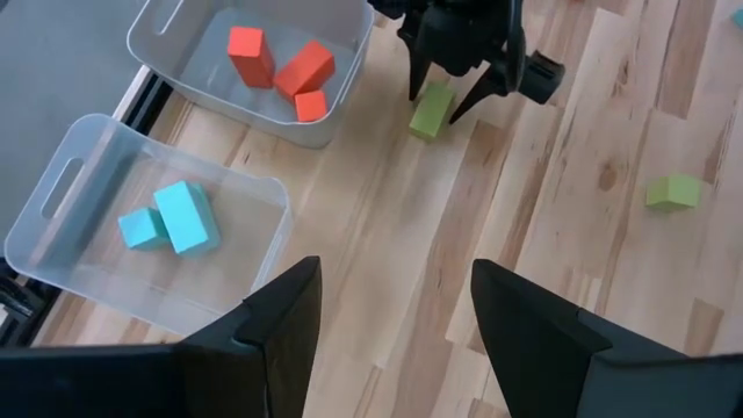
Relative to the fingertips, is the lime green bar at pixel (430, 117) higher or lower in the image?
higher
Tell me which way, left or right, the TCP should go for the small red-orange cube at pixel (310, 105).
left
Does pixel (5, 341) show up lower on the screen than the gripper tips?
yes
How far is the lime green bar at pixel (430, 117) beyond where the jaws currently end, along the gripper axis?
30.5 cm
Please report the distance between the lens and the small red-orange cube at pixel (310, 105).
36.9 cm
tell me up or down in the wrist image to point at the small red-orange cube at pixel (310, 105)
up
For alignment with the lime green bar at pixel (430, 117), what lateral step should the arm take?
right by 4.7 cm
